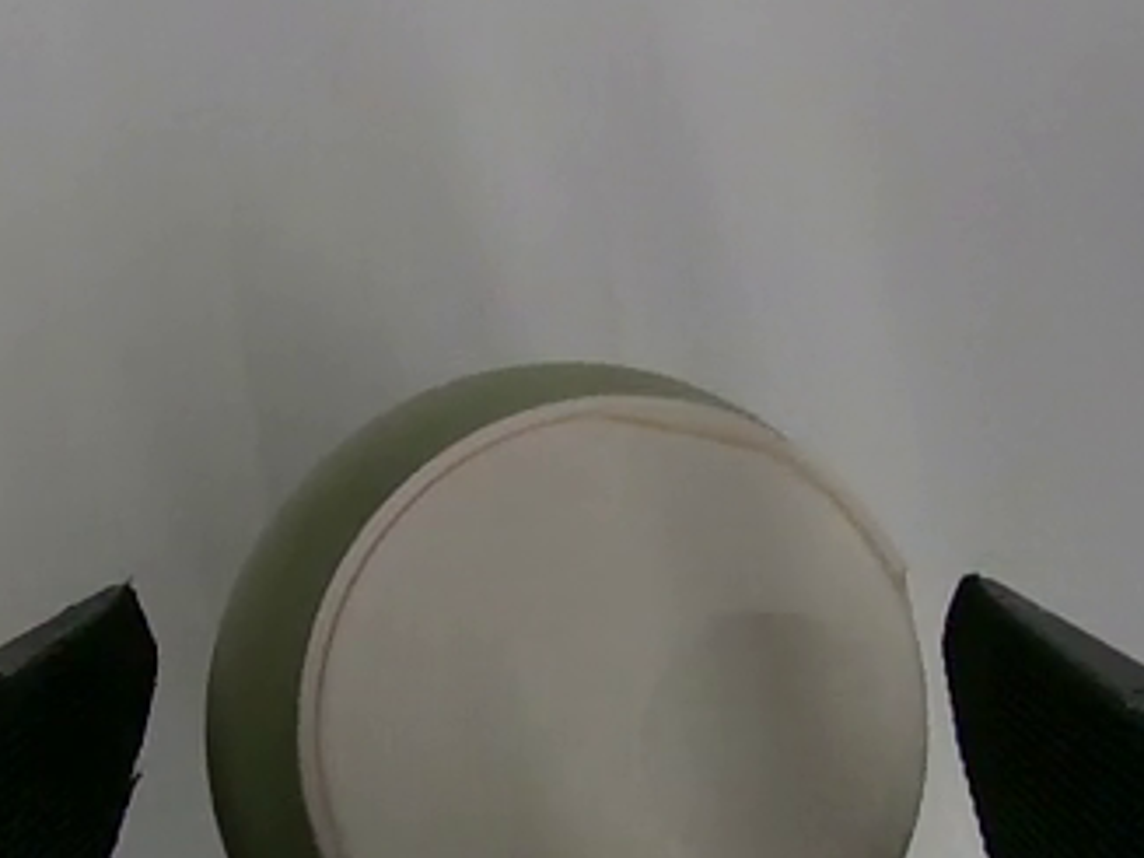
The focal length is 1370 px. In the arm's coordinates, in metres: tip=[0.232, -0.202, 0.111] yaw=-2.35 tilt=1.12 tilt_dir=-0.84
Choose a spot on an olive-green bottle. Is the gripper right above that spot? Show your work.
Olive-green bottle: at (568, 779)
Spot straight below the gripper: (544, 617)
Gap right in the image ~ -0.003 m
Gap up in the image ~ -0.017 m
Image right, in the arm's axes = (cos(yaw), sin(yaw)) = (cos(-2.35), sin(-2.35)) = (-0.703, -0.711)
Image up, in the arm's axes = (-sin(yaw), cos(yaw)) = (0.711, -0.703)
Move = gap right * image right + gap up * image up = -0.003 * (-0.703, -0.711) + (-0.017) * (0.711, -0.703) = (-0.010, 0.014) m
Target = tip + move = (0.232, -0.202) + (-0.010, 0.014) = (0.222, -0.188) m
Length of the move = sqrt((-0.010)**2 + 0.014**2) = 0.017 m
Lined up (within 0.02 m)? 0.017 < 0.02, so yes
